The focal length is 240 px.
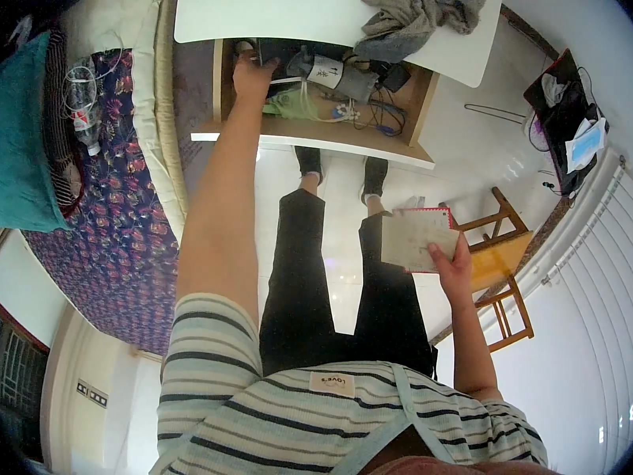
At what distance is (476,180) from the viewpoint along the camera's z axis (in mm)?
1243

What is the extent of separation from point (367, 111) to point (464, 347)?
479mm

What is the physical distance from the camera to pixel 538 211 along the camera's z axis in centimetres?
99.0

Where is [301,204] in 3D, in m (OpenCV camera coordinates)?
(-0.043, -0.093, 0.680)

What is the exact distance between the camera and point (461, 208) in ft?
3.361

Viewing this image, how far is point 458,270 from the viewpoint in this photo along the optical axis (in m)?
0.326

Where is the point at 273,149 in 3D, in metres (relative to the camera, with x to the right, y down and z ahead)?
(-0.160, -0.323, 0.843)

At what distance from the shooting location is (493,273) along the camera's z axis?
3.258 feet

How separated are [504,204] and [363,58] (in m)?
0.935

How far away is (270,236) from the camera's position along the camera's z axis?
0.843 m

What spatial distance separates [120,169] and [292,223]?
465 mm

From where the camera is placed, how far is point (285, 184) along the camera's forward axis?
83.2 centimetres

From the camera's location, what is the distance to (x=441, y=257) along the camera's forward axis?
34.1cm

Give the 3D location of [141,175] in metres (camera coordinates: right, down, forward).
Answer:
(-0.381, -0.133, 0.414)

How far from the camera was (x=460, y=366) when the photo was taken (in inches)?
12.80

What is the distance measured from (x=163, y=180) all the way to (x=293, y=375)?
1.524 feet
